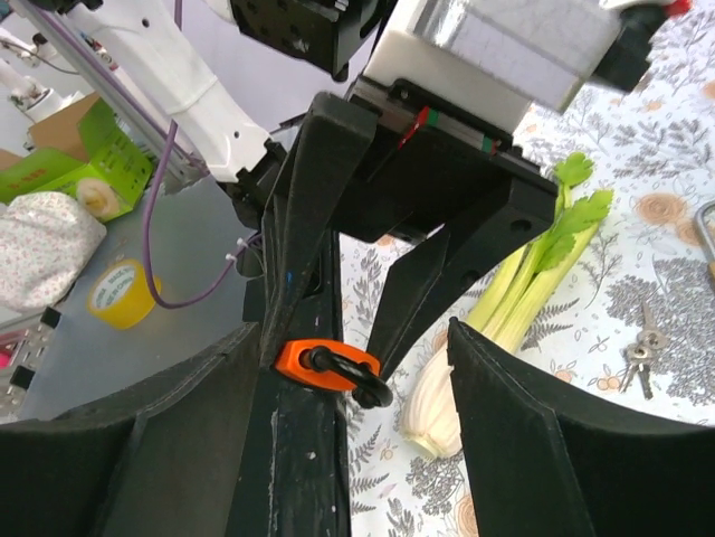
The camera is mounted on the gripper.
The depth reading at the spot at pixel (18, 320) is 28.9 inches.
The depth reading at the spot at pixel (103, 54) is 26.8 inches.
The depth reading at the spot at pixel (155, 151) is 32.2 inches.
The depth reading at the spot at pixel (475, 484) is 4.5 inches.
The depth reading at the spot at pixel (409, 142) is 6.2 inches.
